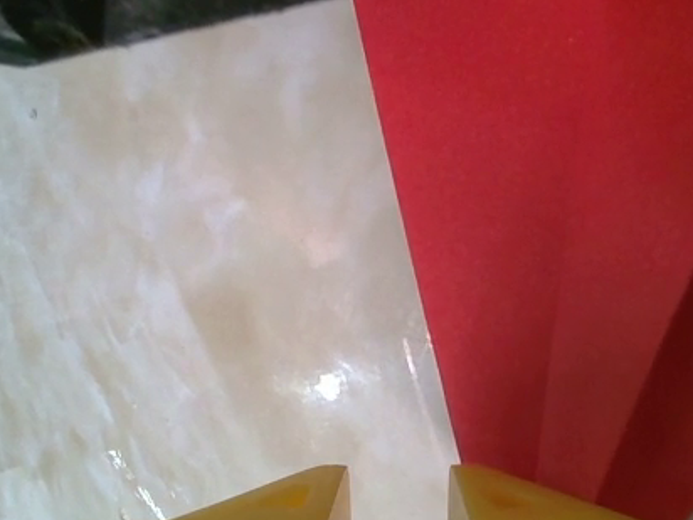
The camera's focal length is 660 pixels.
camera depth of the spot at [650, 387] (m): 0.082
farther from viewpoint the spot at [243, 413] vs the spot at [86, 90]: spot at [86, 90]
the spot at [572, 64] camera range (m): 0.085
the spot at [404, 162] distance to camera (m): 0.107
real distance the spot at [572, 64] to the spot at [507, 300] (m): 0.034
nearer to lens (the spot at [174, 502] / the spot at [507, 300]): spot at [507, 300]
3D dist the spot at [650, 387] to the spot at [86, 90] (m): 0.158
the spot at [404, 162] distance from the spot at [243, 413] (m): 0.070
